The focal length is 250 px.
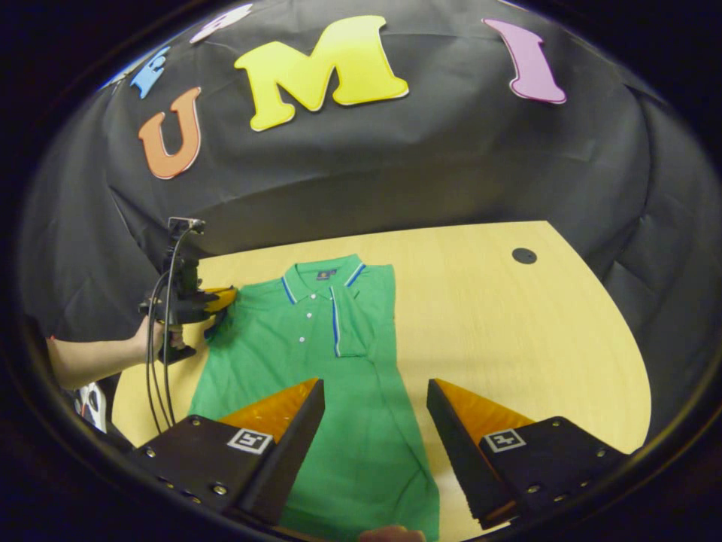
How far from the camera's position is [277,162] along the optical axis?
0.474 m

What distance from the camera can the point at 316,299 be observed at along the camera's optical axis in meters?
0.433

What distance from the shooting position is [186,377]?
0.325 meters

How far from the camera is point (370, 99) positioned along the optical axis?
359 millimetres

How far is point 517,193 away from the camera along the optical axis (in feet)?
1.486

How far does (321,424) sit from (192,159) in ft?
2.409

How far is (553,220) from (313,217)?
0.629m

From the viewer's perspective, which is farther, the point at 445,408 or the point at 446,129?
the point at 446,129

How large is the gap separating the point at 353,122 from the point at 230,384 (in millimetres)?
582

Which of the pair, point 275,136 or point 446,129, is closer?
point 446,129

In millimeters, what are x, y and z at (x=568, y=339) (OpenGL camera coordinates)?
(304, -113, -241)

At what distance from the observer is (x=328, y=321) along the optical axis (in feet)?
1.264

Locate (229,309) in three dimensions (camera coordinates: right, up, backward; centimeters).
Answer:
(-29.0, -9.2, -46.5)

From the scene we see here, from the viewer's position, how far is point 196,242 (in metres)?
0.670

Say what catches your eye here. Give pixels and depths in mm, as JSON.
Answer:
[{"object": "black cloth wall", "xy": [417, 165], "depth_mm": 448}, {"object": "shirt", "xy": [334, 421], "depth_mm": 241}, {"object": "counter", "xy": [531, 339], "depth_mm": 269}]

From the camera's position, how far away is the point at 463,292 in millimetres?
377

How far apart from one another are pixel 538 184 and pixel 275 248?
71.1 centimetres

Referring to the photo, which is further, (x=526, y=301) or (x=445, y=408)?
(x=526, y=301)
